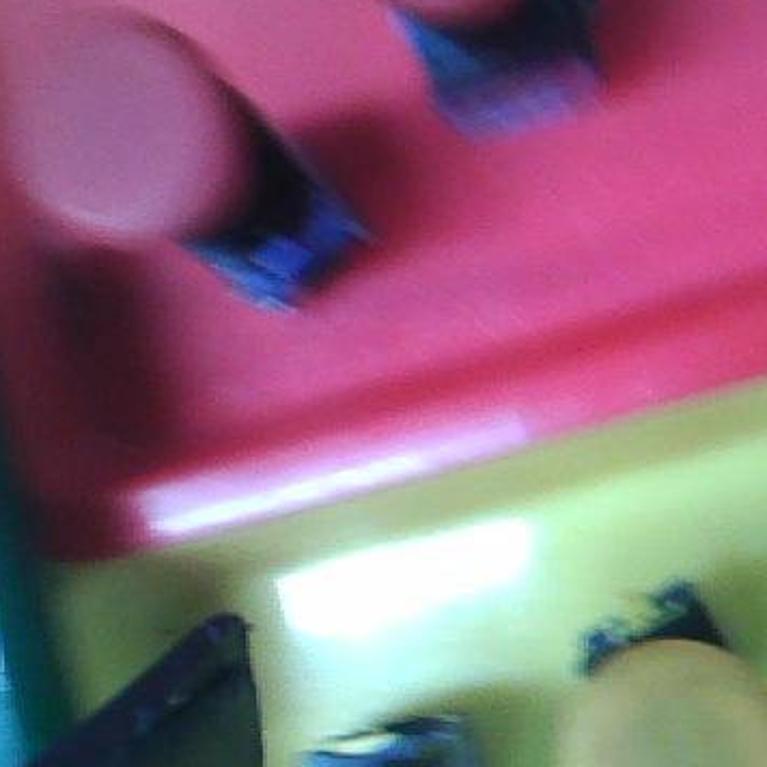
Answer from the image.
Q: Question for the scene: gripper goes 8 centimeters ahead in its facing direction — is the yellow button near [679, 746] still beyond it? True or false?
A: False
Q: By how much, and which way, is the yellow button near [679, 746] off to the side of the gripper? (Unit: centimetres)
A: 1.9 centimeters right
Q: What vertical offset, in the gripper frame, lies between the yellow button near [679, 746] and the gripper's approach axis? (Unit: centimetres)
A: 4.0 centimeters down
